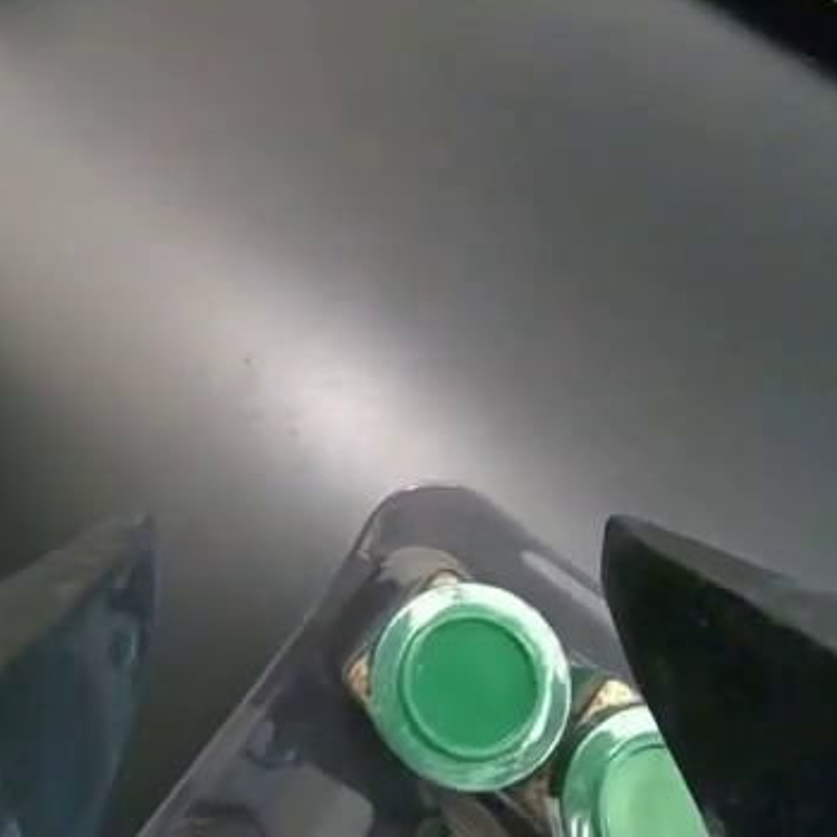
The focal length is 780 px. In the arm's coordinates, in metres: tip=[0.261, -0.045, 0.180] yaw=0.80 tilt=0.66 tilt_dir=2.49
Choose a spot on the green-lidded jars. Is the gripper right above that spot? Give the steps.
Green-lidded jars: at (462, 677)
Spot straight below the gripper: (390, 606)
Offset right in the image ≈ 0.016 m
Offset up in the image ≈ -0.021 m
Image right, in the arm's axes = (cos(yaw), sin(yaw)) = (cos(0.80), sin(0.80)) = (0.697, 0.717)
Image up, in the arm's axes = (-sin(yaw), cos(yaw)) = (-0.717, 0.697)
Move = offset right · image right + offset up · image up = 0.016 · (0.697, 0.717) + (-0.021) · (-0.717, 0.697) = (0.026, -0.003) m
Target = tip + move = (0.261, -0.045) + (0.026, -0.003) = (0.287, -0.048) m
Length of the move = √(0.026² + (-0.003)²) = 0.026 m
Lined up (within 0.02 m)? 0.026 ≥ 0.02, so no
